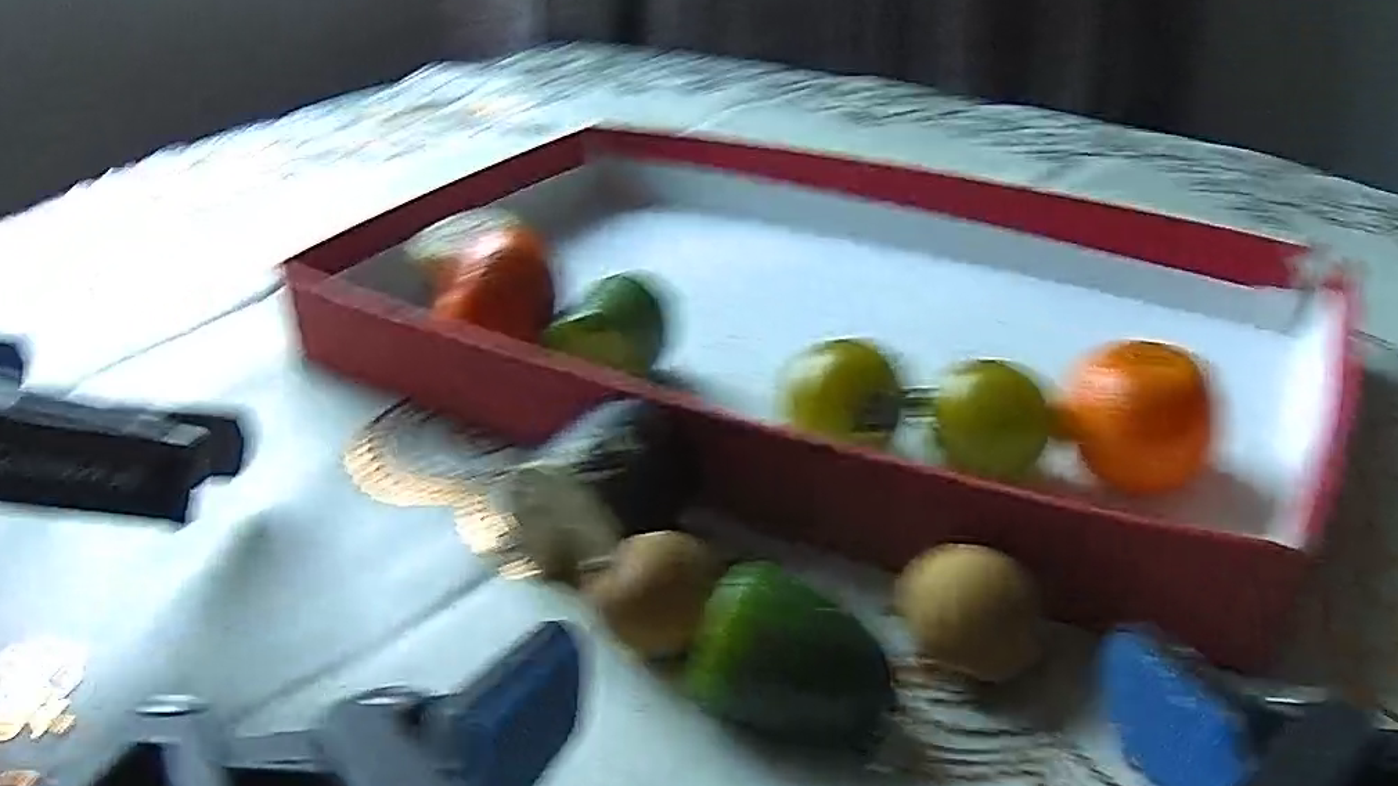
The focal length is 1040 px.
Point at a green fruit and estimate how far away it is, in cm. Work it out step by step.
Pixel: (788, 648)
Endpoints: (700, 620), (891, 711)
Apparent size = sqrt((891 - 700)**2 + (711 - 620)**2) = 212 px
Real size ~ 4.0 cm
Depth = focal length * real size / apparent size = 1040 * 4.0 / 212 = 19.6 cm
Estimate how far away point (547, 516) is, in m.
0.23
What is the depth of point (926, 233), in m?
0.40
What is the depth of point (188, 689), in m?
0.18
